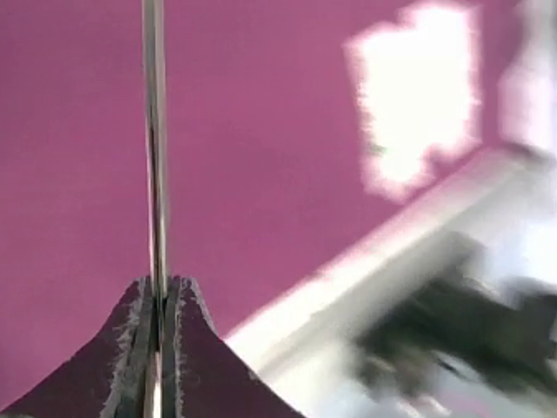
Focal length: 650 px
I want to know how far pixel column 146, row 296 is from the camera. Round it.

Pixel column 146, row 296 sits about 5 inches away.

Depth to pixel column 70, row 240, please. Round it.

That's 12 inches.

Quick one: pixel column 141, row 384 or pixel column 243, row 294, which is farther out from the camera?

Pixel column 243, row 294 sits farther back.

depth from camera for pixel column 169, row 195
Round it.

Depth: 14 inches.

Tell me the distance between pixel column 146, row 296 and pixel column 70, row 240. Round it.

Around 8 inches.

